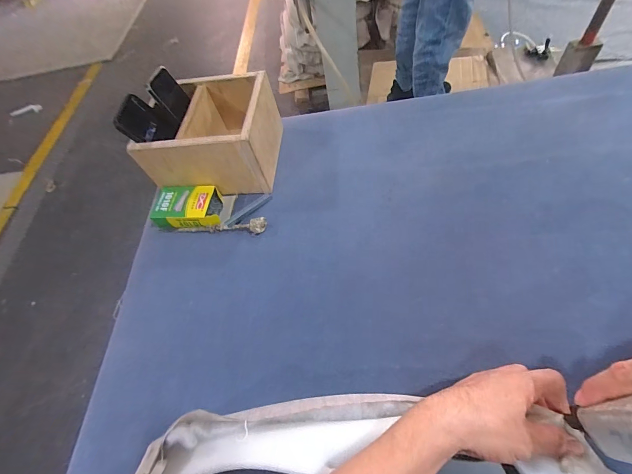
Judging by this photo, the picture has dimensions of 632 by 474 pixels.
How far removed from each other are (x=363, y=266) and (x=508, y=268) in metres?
0.206

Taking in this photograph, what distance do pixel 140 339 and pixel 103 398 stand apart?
8.5cm

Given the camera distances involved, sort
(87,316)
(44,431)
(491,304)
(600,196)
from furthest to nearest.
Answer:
(87,316) > (44,431) > (600,196) > (491,304)

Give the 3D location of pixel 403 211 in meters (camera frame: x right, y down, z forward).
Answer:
(0.145, -0.042, 0.538)

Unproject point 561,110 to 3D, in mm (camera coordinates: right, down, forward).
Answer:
(456, -235, 601)

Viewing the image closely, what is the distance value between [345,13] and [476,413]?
107.8 centimetres

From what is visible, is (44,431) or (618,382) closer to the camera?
(618,382)

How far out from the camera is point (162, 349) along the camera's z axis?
1.529 feet

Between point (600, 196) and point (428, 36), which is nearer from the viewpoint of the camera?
point (600, 196)

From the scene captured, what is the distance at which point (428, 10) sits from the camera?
0.902m

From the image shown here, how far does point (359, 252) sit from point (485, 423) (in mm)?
276

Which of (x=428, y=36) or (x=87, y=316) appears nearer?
(x=428, y=36)

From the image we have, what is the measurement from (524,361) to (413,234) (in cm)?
22.1

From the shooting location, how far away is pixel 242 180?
1.883 ft

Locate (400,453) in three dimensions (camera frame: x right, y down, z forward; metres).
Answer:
(0.070, 0.180, 0.269)

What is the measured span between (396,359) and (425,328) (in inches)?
2.26

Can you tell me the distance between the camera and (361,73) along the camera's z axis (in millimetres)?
1533

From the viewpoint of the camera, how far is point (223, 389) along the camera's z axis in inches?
17.33

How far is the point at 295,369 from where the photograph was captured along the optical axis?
17.18 inches

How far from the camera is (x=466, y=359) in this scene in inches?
16.19

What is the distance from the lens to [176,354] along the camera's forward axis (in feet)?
1.512

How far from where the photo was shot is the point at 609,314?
415 mm

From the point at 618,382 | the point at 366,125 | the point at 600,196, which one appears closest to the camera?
the point at 618,382
